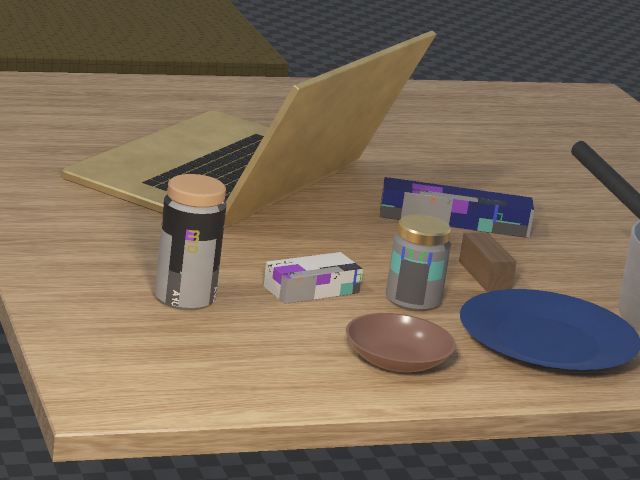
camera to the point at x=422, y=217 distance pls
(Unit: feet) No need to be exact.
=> 7 feet
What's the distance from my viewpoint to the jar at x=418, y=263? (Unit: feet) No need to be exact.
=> 7 feet
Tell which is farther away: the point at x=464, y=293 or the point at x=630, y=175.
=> The point at x=630, y=175
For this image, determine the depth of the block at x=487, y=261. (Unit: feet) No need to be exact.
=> 7 feet
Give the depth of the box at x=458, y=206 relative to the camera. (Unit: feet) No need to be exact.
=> 7 feet
